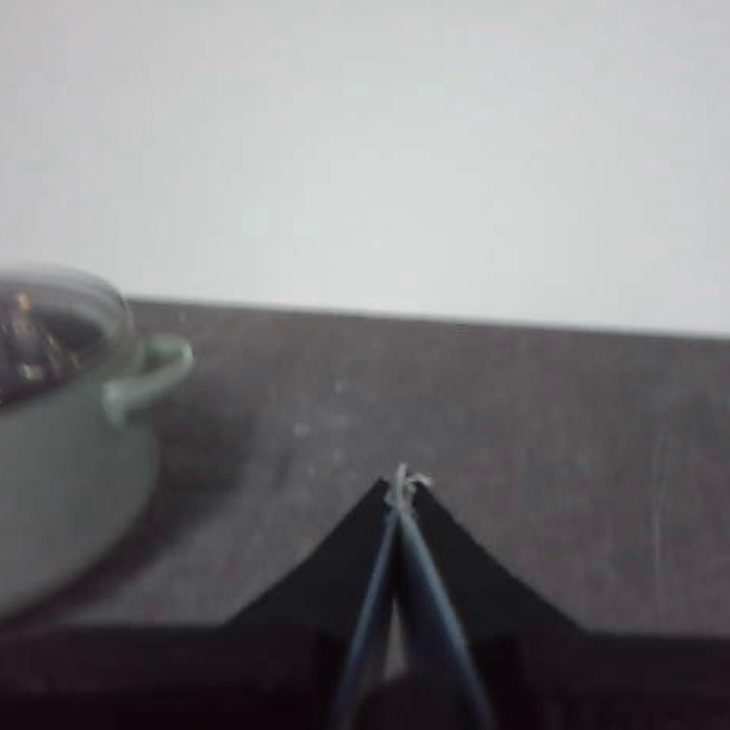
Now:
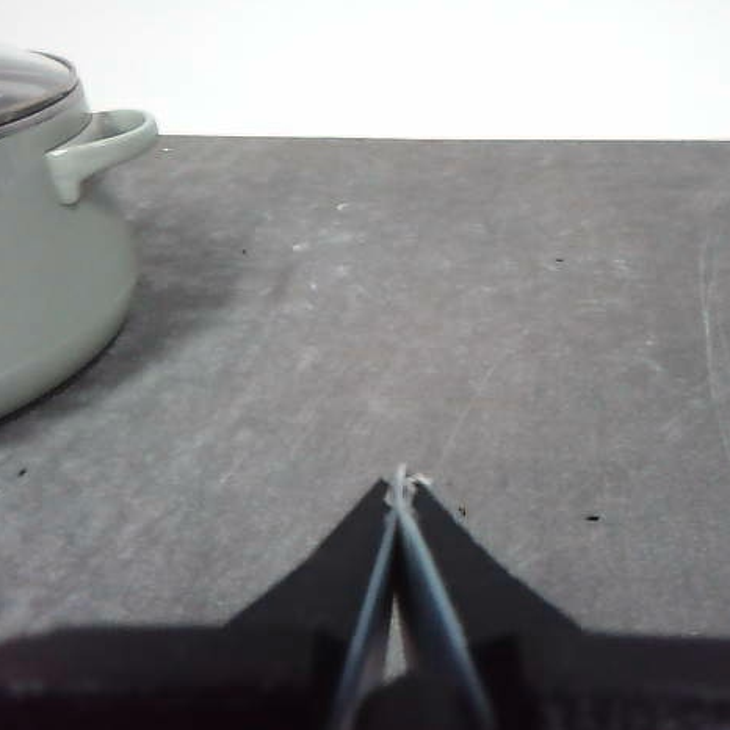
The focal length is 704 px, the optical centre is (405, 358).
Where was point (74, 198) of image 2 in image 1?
[122, 425]
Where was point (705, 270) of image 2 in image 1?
[658, 470]
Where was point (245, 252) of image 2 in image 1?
[250, 433]
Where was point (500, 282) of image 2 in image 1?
[477, 475]
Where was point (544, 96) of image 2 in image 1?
[521, 286]
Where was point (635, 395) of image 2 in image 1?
[591, 601]
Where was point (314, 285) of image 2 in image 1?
[312, 471]
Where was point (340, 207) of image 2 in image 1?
[338, 387]
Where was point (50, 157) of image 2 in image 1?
[103, 388]
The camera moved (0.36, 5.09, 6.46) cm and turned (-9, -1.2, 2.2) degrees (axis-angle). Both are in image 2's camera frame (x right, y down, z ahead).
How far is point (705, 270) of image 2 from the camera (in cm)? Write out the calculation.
Match in image 1: (658, 470)
Lens distortion: small
Corrected for the turn = (658, 470) rotated by (9, 1.2, -2.2) degrees = (674, 349)
Disparity in y = 349 - 270 = 79 px
Pixels from centre = 349 - 358 = -9 px
Depth = (focal length * move down - pixels from centre * move ahead) / disparity = (704 * 5.09 - (-9) * 6.46) / 79 = (3583.36 - (-58.14)) / 79 = 3641.5 / 79 = 46.1 cm
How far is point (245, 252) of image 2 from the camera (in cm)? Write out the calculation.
Match in image 1: (250, 433)
Lens distortion: small
Corrected for the turn = (250, 433) rotated by (9, 1.2, -2.2) degrees = (267, 328)
Disparity in y = 328 - 252 = 76 px
Pixels from centre = 328 - 358 = -30 px
Depth = (focal length * move down - pixels from centre * move ahead) / disparity = (704 * 5.09 - (-30) * 6.46) / 76 = (3583.36 - (-193.8)) / 76 = 3777.16 / 76 = 49.7 cm
